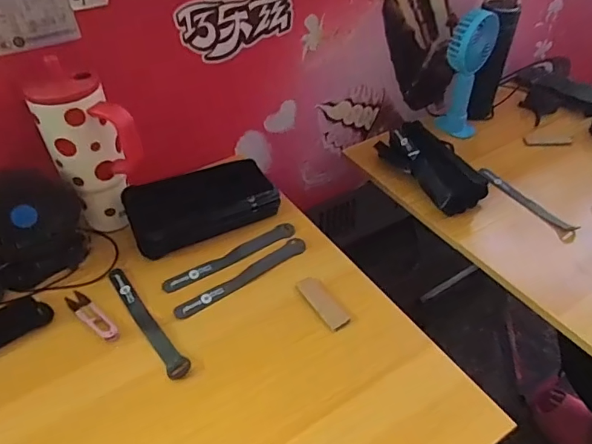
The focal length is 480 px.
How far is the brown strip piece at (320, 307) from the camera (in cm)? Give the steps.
Opposite edges: (303, 279), (343, 326)
Physical size ≈ 7.7 cm
Apparent size = √((343 − 303)² + (326 − 279)²) = 62 px
Depth = focal length × physical size / apparent size = 480 × 7.7 / 62 = 59.6 cm
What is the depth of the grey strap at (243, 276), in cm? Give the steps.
Opposite edges: (175, 316), (304, 242)
Physical size ≈ 19.4 cm
Apparent size = √((304 − 175)² + (316 − 242)²) = 149 px
Depth = focal length × physical size / apparent size = 480 × 19.4 / 149 = 62.5 cm
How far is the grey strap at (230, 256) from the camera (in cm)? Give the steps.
Opposite edges: (162, 289), (294, 226)
Physical size ≈ 20.0 cm
Apparent size = √((294 − 162)² + (289 − 226)²) = 146 px
Depth = focal length × physical size / apparent size = 480 × 20.0 / 146 = 65.8 cm
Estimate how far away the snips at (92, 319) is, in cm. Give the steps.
Opposite edges: (73, 293), (117, 338)
Physical size ≈ 7.6 cm
Apparent size = √((117 − 73)² + (338 − 293)²) = 63 px
Depth = focal length × physical size / apparent size = 480 × 7.6 / 63 = 57.9 cm
